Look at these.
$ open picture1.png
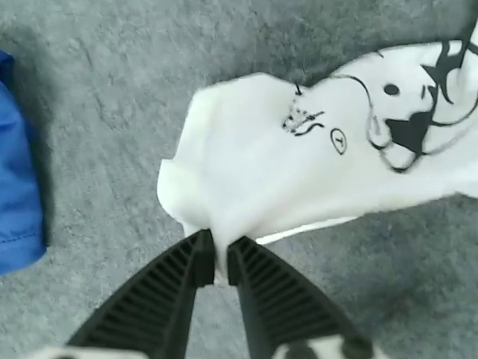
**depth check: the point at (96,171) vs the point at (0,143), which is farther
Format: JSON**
{"answer": "point at (96,171)"}

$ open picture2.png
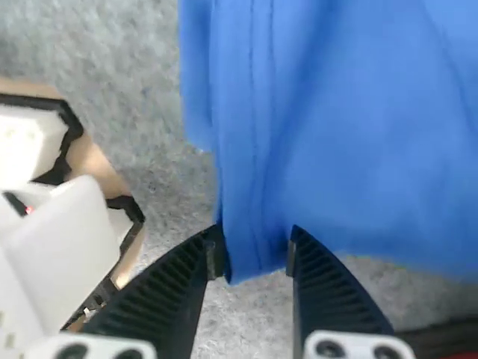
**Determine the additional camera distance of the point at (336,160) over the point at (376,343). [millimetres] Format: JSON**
{"answer_mm": 61}

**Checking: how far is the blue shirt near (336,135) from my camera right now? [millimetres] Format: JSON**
{"answer_mm": 131}

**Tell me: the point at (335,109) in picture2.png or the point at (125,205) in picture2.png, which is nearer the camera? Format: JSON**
{"answer": "point at (335,109) in picture2.png"}

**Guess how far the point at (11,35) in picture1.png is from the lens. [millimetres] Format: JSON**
{"answer_mm": 278}

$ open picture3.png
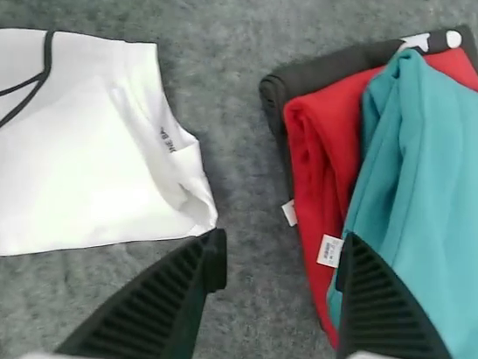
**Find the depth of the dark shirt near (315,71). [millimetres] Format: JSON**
{"answer_mm": 224}

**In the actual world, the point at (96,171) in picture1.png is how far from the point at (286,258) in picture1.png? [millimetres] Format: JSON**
{"answer_mm": 157}

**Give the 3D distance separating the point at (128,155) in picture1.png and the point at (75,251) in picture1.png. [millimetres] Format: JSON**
{"answer_mm": 88}

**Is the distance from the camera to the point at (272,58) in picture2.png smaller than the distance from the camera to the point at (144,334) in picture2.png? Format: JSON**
{"answer": false}

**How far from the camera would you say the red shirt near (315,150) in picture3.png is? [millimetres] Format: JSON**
{"answer_mm": 195}

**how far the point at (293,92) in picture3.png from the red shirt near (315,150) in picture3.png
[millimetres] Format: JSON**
{"answer_mm": 39}

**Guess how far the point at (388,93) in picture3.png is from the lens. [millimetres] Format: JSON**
{"answer_mm": 195}

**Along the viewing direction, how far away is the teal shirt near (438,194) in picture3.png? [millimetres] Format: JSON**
{"answer_mm": 178}

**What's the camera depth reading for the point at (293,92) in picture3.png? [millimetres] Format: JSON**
{"answer_mm": 213}

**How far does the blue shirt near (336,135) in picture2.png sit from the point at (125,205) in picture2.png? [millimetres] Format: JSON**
{"answer_mm": 107}

